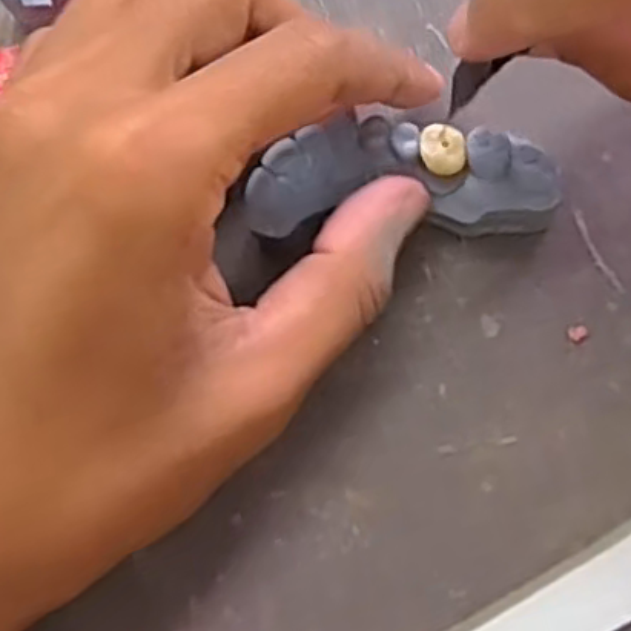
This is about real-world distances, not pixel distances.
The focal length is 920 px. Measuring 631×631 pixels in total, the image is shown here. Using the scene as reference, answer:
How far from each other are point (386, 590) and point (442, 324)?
57mm

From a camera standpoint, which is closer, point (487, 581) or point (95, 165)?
point (95, 165)

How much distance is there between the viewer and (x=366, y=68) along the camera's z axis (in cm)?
18.3

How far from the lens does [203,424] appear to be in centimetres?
18.0

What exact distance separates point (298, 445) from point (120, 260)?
0.243 ft

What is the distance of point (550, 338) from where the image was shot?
0.694 ft

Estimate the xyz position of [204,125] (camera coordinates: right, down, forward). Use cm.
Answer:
(-1.9, -3.3, 16.1)

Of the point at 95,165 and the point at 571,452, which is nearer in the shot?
the point at 95,165

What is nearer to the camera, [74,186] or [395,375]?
[74,186]

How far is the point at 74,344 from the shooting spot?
16.3cm

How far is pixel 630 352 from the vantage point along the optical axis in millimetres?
208

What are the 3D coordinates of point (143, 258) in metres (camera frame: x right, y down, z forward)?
(-0.028, -0.010, 0.161)

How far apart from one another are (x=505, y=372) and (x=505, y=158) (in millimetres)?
49

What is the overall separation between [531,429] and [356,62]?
9.0 cm

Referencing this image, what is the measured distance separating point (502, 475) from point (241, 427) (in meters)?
0.061

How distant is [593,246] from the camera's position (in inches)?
8.39

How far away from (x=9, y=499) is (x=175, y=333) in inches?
1.45

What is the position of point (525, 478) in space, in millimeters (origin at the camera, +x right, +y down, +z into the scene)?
(46, 35, 207)

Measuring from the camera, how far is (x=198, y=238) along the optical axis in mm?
167

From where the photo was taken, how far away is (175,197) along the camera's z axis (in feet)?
0.523

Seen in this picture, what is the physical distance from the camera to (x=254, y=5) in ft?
0.617
